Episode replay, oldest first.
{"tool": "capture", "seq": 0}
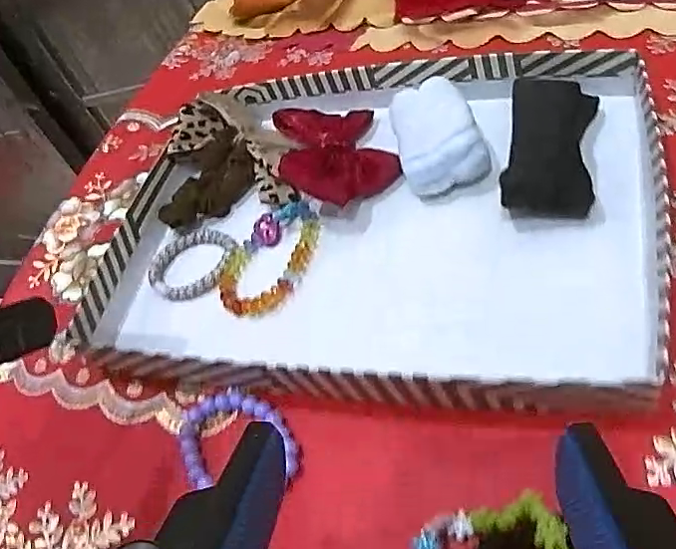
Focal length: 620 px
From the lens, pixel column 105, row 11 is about 1013 mm away.
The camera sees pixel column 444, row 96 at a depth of 360 mm.
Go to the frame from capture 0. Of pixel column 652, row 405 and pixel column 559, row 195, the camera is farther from pixel column 559, row 195.
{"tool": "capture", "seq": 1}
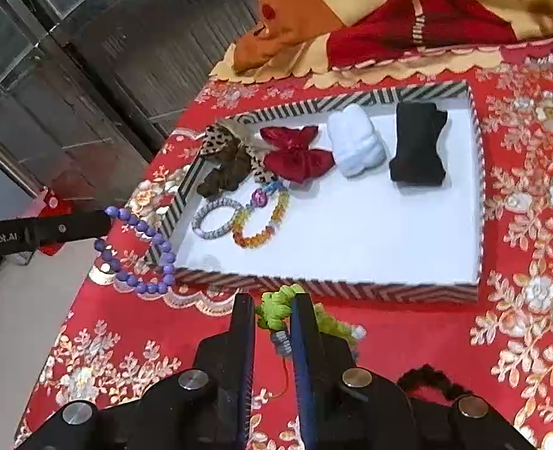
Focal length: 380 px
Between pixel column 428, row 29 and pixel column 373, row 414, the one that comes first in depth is pixel column 373, row 414.
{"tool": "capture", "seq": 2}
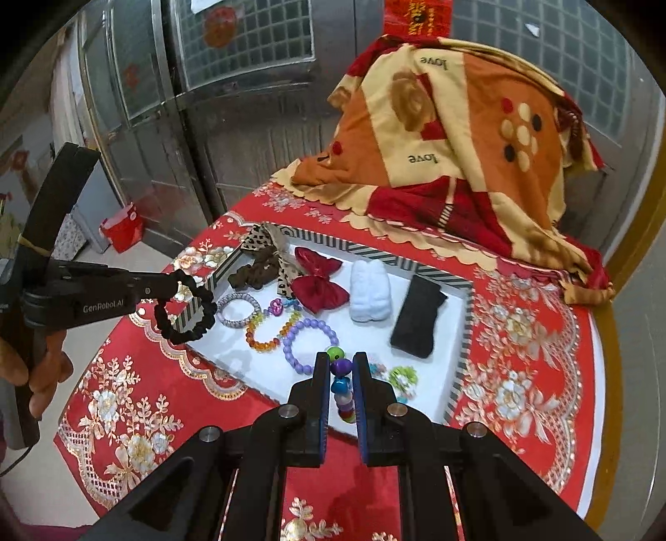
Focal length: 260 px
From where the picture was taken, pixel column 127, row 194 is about 1712 mm away.
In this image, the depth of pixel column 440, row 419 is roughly 222 mm.
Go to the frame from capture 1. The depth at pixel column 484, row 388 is 214 mm.
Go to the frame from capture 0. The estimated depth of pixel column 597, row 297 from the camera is 283 mm.
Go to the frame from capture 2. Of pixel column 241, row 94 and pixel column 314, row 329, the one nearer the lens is pixel column 314, row 329.
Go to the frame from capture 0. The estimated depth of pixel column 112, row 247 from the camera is 392 mm.
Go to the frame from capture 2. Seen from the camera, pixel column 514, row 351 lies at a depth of 278 mm.
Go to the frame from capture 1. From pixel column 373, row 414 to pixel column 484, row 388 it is 205 mm.
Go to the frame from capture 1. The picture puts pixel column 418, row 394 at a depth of 233 mm.
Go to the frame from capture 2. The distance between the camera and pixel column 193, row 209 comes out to 1214 mm.
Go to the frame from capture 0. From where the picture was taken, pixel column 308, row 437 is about 297 mm away.
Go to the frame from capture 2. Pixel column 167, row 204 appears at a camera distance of 1379 mm.
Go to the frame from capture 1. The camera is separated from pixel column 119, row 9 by 885 mm.
